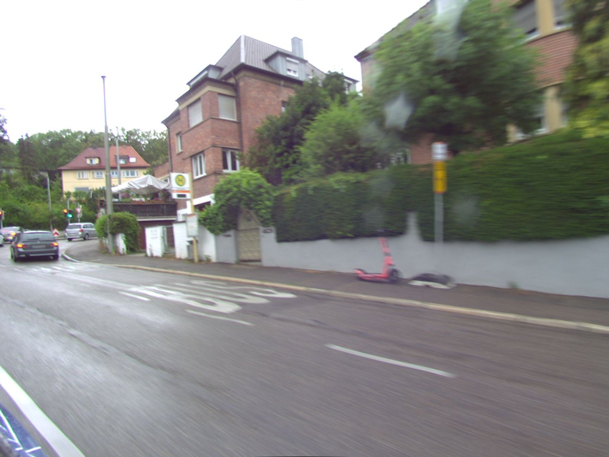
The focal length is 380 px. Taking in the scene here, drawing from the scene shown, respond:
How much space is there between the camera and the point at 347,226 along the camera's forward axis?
32.8ft

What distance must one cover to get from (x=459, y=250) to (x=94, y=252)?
20.8 m

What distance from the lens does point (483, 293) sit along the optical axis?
738 cm

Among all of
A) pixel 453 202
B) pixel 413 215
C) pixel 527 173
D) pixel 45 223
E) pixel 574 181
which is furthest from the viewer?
pixel 45 223

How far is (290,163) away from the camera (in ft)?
55.6

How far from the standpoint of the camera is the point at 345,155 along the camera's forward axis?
38.6 feet

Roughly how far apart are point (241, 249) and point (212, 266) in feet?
4.10

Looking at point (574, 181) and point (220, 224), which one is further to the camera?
point (220, 224)

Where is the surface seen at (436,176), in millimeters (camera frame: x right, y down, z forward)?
(2948, -1140, 8499)

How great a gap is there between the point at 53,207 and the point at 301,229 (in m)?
63.9

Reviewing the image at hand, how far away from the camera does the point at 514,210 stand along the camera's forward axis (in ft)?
24.3

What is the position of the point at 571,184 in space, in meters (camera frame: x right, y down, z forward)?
(4.78, -0.77, 6.82)

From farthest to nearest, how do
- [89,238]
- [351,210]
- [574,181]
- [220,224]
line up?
1. [89,238]
2. [220,224]
3. [351,210]
4. [574,181]

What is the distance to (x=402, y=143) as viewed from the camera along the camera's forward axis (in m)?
9.58

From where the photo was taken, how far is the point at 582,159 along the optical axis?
670 centimetres

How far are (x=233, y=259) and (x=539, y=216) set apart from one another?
9.41 m

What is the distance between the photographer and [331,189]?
10306 millimetres

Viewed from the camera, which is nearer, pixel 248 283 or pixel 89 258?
pixel 248 283

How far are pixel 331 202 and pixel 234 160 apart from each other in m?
12.4

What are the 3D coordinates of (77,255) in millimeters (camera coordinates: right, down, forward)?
(-12711, 1454, 21181)

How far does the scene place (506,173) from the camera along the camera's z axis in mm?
7521

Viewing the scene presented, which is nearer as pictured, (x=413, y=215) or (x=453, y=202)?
(x=453, y=202)

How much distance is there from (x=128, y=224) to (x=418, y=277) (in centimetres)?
1679
